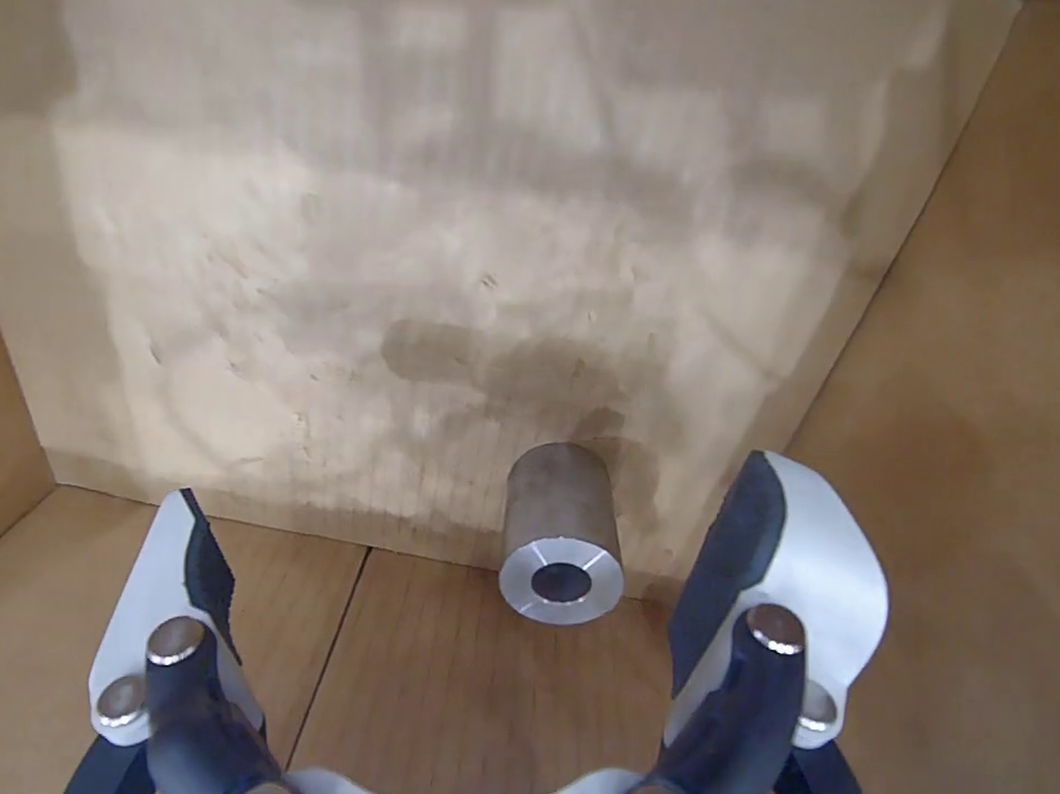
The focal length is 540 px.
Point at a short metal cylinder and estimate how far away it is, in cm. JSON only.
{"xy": [562, 529], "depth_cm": 16.9}
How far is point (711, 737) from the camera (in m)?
0.067
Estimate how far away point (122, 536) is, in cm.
22.4
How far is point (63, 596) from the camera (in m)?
0.200
